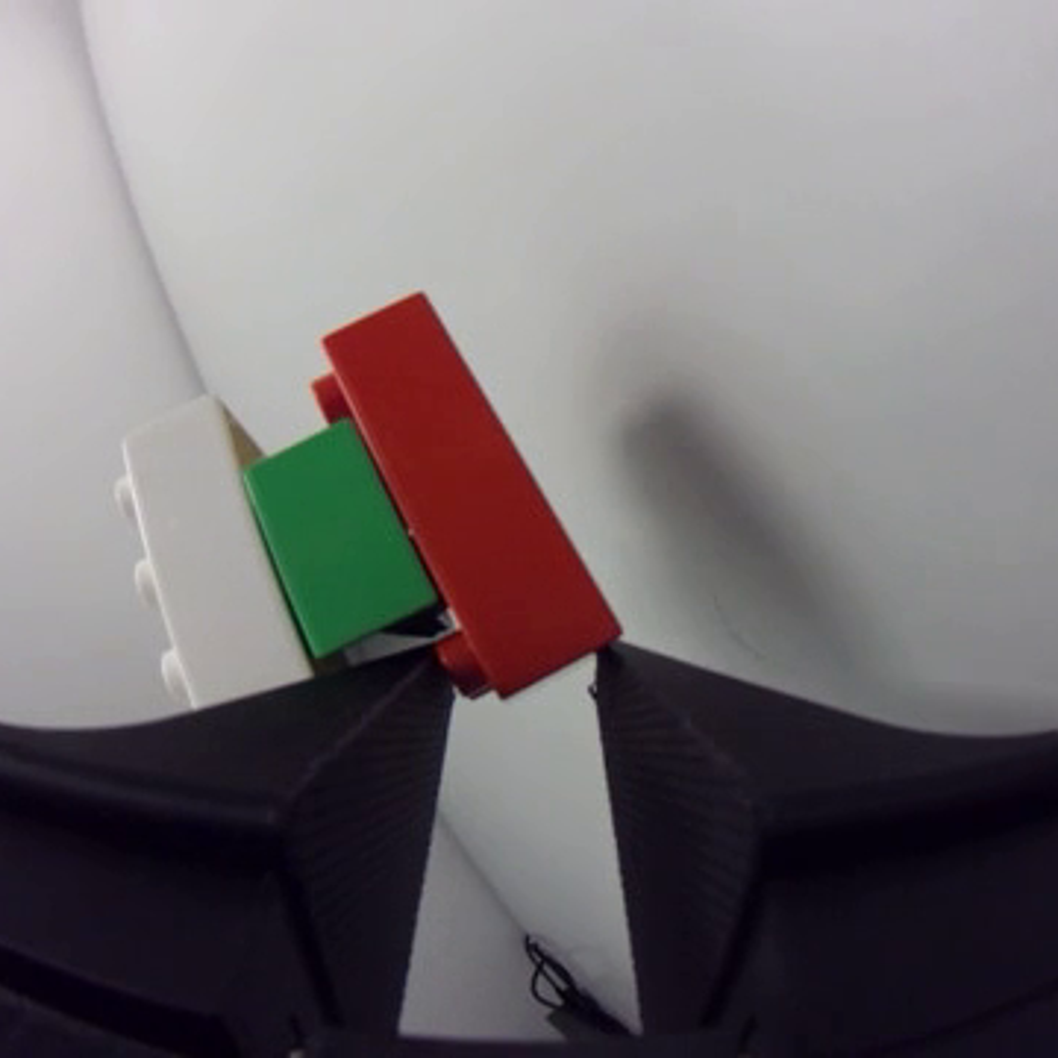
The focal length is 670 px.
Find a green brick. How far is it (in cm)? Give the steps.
Position in the image: (342, 539)
Opposite edges: (275, 575), (396, 514)
Apparent size = √((396 − 275)² + (575 − 514)²) = 136 px
True size ≈ 2.1 cm
Distance = focal length × true size / apparent size = 670 × 2.1 / 136 = 10.3 cm
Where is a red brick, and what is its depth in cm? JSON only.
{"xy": [465, 501], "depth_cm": 9.9}
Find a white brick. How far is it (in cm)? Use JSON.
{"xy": [207, 545], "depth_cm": 9.6}
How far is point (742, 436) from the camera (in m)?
0.122
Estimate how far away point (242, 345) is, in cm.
40.2
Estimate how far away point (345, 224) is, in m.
0.211
